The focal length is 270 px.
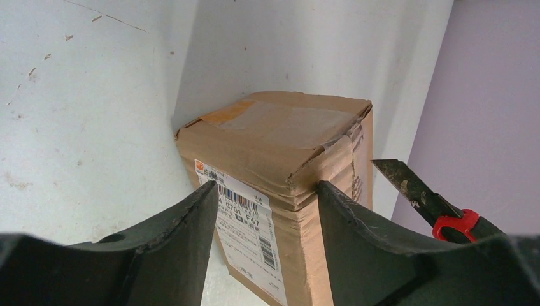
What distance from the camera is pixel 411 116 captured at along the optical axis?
65.8 centimetres

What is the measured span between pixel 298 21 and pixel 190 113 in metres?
0.156

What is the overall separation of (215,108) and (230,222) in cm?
9.9

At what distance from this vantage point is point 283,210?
0.150 meters

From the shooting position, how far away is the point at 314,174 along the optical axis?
146mm

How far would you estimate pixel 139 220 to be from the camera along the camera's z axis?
212 millimetres

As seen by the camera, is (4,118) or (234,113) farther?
(234,113)

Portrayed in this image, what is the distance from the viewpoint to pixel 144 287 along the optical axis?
0.208 feet

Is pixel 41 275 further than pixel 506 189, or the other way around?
pixel 506 189

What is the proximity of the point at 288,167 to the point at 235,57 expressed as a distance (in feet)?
0.464

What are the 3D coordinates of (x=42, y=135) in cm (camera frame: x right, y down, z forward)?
(-13.1, -1.0, 15.5)

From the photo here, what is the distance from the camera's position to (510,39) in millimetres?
642

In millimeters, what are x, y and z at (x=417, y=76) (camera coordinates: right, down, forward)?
(328, -175, 613)

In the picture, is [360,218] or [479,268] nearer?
[479,268]

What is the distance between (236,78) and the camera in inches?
9.69

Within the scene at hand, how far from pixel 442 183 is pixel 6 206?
82.1 cm

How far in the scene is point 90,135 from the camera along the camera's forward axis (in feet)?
0.568

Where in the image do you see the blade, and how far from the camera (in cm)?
(407, 182), 15.6 cm
